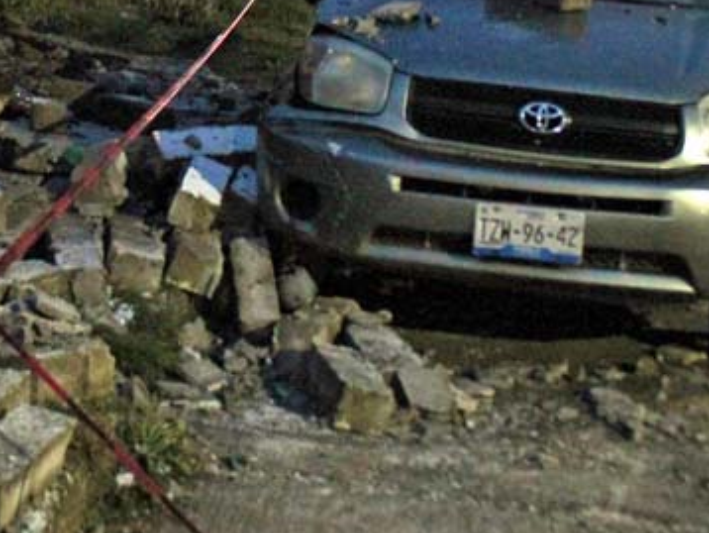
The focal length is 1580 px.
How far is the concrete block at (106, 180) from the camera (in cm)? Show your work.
Edges: (101, 144), (101, 216)
Physical size ≈ 29.0 cm
Size in the image = 216 - 144 = 72 px
Depth = focal length · physical size / size in the image = 1580 · 29.0 / 72 = 636.4 cm
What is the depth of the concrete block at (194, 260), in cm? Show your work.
Edges: (194, 231), (195, 297)
Physical size ≈ 23.6 cm
Size in the image = √((195 - 194)² + (297 - 231)²) = 66 px
Depth = focal length · physical size / size in the image = 1580 · 23.6 / 66 = 565.0 cm
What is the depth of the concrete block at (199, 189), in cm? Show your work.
Edges: (211, 158), (187, 231)
Physical size ≈ 29.3 cm
Size in the image = √((211 - 187)² + (231 - 158)²) = 77 px
Depth = focal length · physical size / size in the image = 1580 · 29.3 / 77 = 601.2 cm
